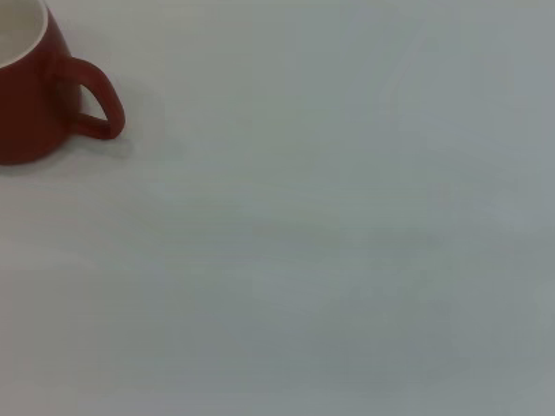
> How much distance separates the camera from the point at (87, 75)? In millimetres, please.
About 517mm.
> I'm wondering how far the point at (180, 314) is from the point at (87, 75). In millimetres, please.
About 155mm.
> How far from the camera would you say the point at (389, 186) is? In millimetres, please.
About 559mm.
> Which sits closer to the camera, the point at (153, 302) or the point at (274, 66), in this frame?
The point at (153, 302).
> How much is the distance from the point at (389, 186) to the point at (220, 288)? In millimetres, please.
About 136mm.
